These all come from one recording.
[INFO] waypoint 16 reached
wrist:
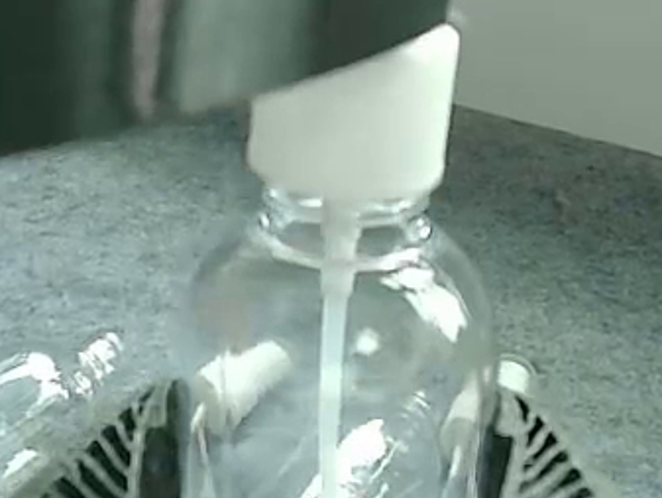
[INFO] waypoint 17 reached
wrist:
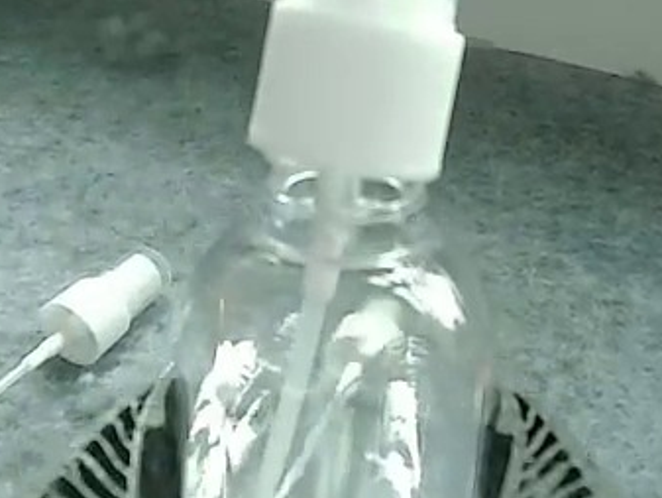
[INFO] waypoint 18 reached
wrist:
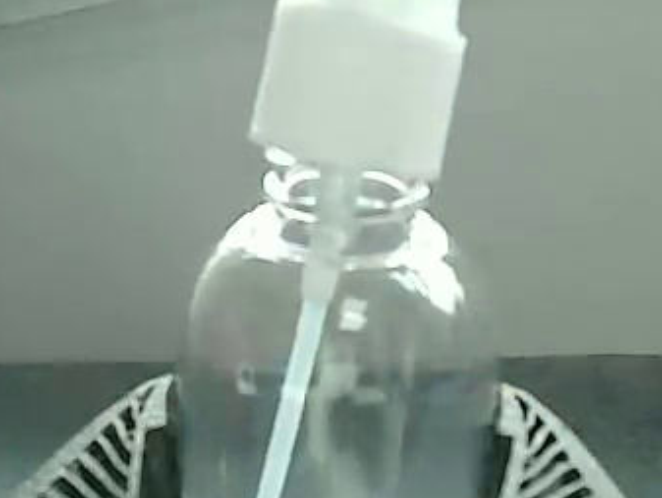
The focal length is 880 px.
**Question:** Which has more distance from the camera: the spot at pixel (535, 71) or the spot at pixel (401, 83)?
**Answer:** the spot at pixel (535, 71)

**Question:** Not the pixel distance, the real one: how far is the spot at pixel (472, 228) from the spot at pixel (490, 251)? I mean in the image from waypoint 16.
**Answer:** 16 millimetres

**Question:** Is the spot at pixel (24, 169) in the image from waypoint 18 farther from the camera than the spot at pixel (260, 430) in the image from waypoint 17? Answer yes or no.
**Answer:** yes

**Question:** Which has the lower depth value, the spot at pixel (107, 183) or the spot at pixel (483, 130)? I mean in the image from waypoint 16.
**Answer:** the spot at pixel (107, 183)

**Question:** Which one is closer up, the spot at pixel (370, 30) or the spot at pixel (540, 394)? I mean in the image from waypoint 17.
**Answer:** the spot at pixel (370, 30)

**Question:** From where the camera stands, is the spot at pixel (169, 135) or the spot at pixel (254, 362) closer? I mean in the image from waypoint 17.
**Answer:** the spot at pixel (254, 362)

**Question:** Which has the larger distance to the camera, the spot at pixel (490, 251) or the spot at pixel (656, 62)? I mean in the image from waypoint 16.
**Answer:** the spot at pixel (656, 62)

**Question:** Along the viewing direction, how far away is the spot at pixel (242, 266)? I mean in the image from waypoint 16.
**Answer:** 116 millimetres

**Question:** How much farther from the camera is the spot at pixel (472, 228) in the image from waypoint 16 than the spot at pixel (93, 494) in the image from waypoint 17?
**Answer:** 290 millimetres

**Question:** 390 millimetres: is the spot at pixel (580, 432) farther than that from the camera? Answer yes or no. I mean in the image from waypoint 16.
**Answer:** no

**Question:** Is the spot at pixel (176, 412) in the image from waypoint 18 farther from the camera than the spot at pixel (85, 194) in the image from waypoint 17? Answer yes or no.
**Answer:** no

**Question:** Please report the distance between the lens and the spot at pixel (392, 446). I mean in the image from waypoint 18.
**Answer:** 109 millimetres

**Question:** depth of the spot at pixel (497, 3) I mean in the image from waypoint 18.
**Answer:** 446 millimetres

